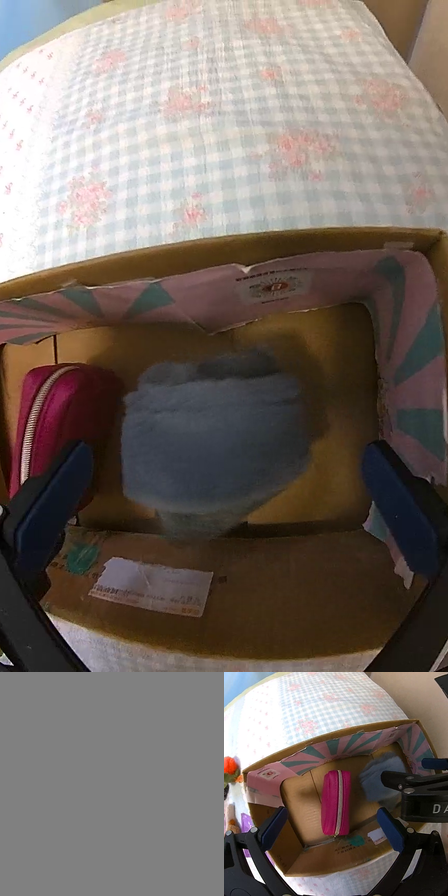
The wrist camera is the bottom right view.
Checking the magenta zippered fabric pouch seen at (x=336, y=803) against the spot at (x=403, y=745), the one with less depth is the magenta zippered fabric pouch seen at (x=336, y=803).
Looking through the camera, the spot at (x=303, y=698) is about 21.7 cm away.
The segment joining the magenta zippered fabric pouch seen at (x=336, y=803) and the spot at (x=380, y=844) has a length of 8.7 cm.
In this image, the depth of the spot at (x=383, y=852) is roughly 10.6 cm.
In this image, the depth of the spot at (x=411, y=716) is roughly 32.8 cm.
